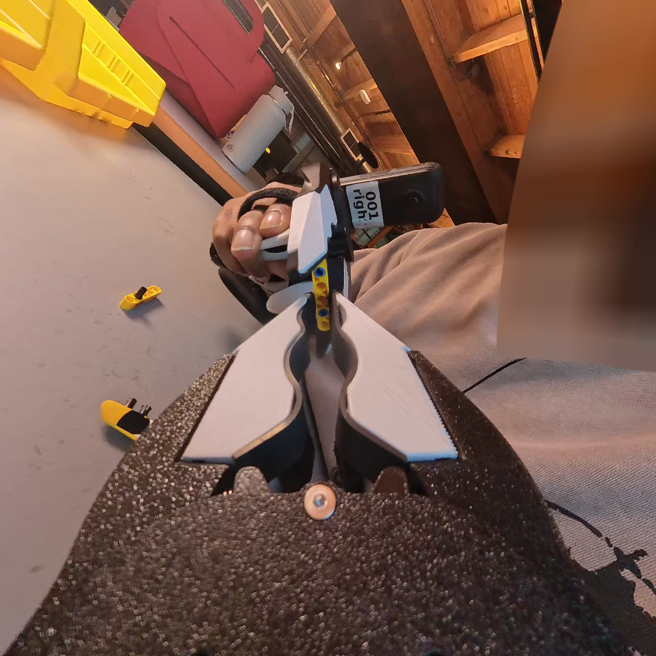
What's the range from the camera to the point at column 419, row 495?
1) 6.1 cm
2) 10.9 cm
1) 6.1 cm
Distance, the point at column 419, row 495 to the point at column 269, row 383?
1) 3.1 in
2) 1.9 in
2) 1.9 in
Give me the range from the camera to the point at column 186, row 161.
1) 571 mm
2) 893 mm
1) 571 mm
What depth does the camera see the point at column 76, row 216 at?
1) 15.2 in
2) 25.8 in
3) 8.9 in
3) 8.9 in
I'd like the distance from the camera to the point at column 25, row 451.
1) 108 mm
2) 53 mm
1) 108 mm
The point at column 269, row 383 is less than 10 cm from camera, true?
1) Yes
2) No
1) Yes
